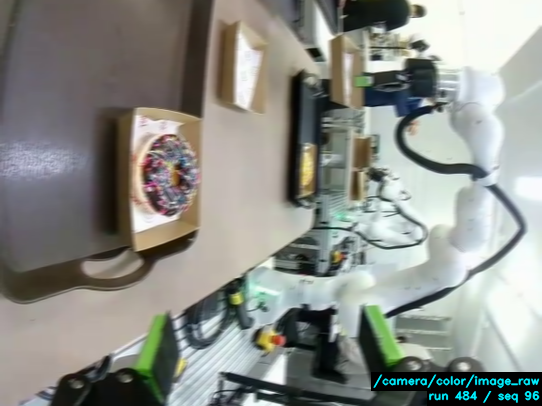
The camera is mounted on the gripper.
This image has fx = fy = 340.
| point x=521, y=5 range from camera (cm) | 302.0 |
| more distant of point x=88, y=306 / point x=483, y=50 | point x=483, y=50 |
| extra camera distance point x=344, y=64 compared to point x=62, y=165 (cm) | 33.8 |
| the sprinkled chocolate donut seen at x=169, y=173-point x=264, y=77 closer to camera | sprinkled chocolate donut seen at x=169, y=173 |
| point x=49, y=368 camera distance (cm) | 24.9 |
